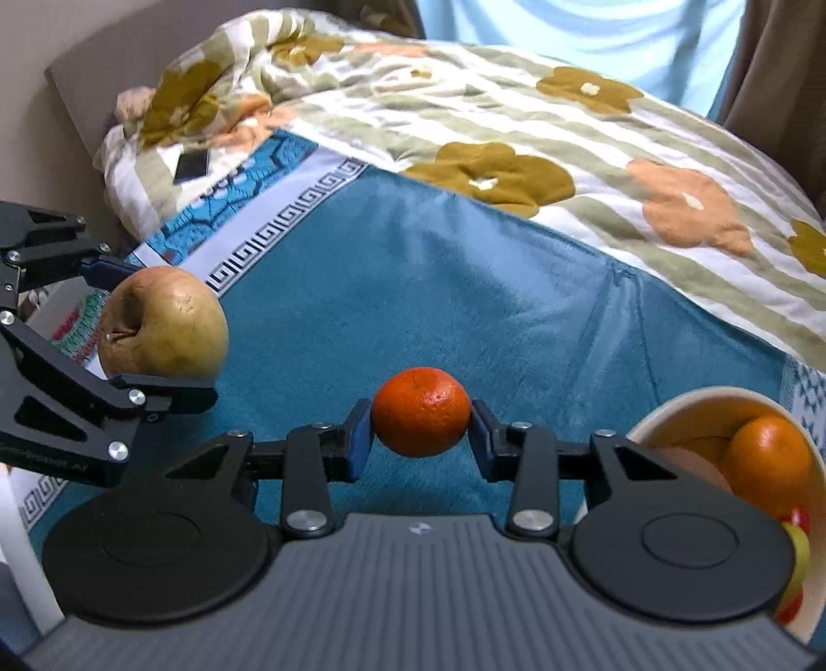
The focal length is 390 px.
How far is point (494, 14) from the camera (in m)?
1.107
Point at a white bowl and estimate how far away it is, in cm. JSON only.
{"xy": [707, 413], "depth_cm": 15.9}
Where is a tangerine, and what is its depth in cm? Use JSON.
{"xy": [419, 409], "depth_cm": 12.4}
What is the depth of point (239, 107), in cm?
79.3
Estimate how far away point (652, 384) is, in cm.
19.8
